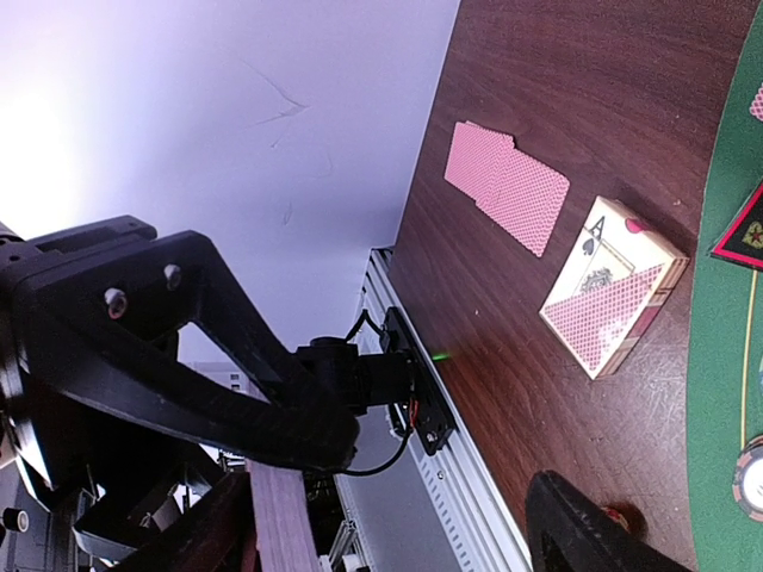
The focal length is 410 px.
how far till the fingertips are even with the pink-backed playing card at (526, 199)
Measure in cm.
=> 24.0 cm along the approach axis.
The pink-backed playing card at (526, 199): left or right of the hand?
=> From what I can see, right.
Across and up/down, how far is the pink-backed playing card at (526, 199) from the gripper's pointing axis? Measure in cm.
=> You'd move 10.7 cm right and 2.6 cm up.
